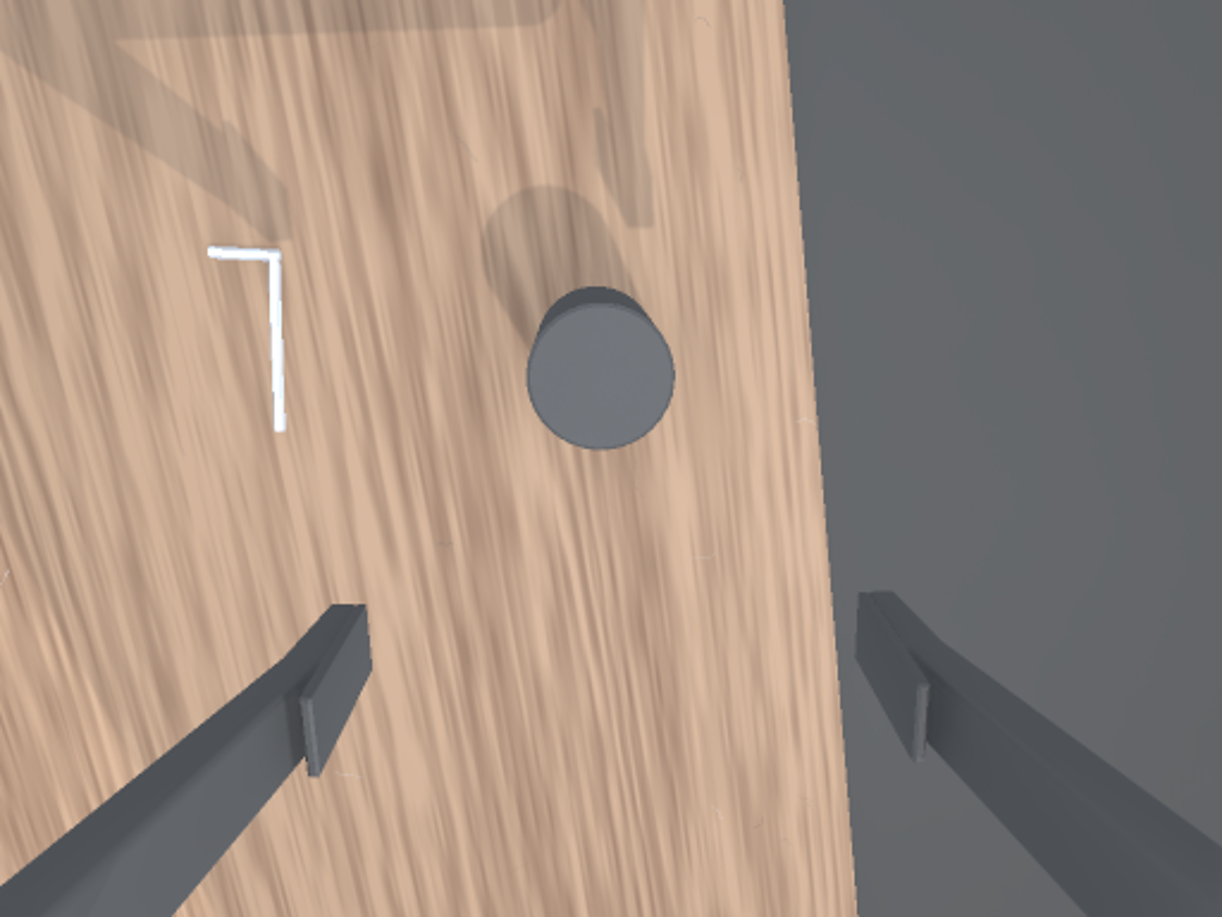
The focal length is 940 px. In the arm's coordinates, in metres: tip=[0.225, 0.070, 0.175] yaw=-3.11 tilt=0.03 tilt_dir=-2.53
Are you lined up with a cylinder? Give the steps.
Cylinder: pixel (600, 368)
Going straight down, the gripper lands at: (596, 437)
Offset right in the image ≈ 0.001 m
Offset up in the image ≈ 0.032 m
Image right, in the arm's axes = (cos(yaw), sin(yaw)) = (cos(-3.11), sin(-3.11)) = (-1.000, -0.032)
Image up, in the arm's axes = (-sin(yaw), cos(yaw)) = (0.032, -1.000)
Move = offset right × image right + offset up × image up = 0.001 × (-1.000, -0.032) + 0.032 × (0.032, -1.000) = (0.000, -0.032) m
Goal = tip + move = (0.225, 0.070) + (0.000, -0.032) = (0.225, 0.038) m
Distance to move = √(0.000² + (-0.032)²) = 0.032 m
Lined up (within 0.02 m)? 0.032 ≥ 0.02, so no
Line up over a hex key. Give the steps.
Hex key: pixel (275, 316)
Going straight down, the gripper lands at: (596, 437)
Offset right in the image ≈ -0.098 m
Offset up in the image ≈ 0.042 m
Image right, in the arm's axes = (cos(yaw), sin(yaw)) = (cos(-3.11), sin(-3.11)) = (-1.000, -0.032)
Image up, in the arm's axes = (-sin(yaw), cos(yaw)) = (0.032, -1.000)
Move = offset right × image right + offset up × image up = -0.098 × (-1.000, -0.032) + 0.042 × (0.032, -1.000) = (0.099, -0.039) m
Goal = tip + move = (0.225, 0.070) + (0.099, -0.039) = (0.324, 0.031) m
Distance to move = √(0.099² + (-0.039)²) = 0.106 m
Lined up already (within 0.02 m)? 0.106 ≥ 0.02, so no
